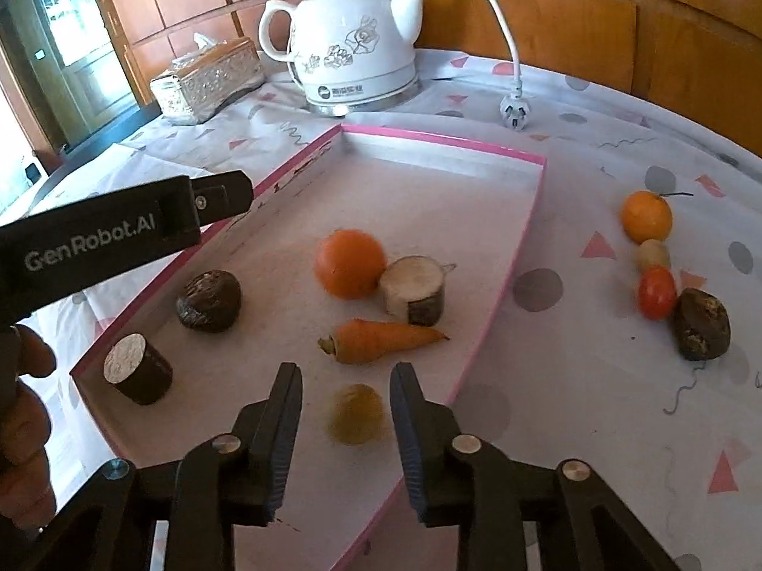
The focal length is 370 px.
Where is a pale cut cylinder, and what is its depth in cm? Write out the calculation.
Location: (414, 289)
Opposite edges: (405, 323), (420, 255)
Size in the image = √((420 − 405)² + (323 − 255)²) = 70 px
Real size ≈ 3.6 cm
Depth = focal length × real size / size in the image = 370 × 3.6 / 70 = 19.0 cm
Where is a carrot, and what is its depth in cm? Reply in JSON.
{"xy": [390, 339], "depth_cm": 17.5}
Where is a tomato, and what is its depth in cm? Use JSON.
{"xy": [657, 293], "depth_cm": 15.2}
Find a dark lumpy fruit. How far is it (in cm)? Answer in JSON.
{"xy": [210, 301], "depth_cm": 20.3}
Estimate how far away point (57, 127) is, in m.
2.729
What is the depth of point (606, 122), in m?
0.302
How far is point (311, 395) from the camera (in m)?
0.174
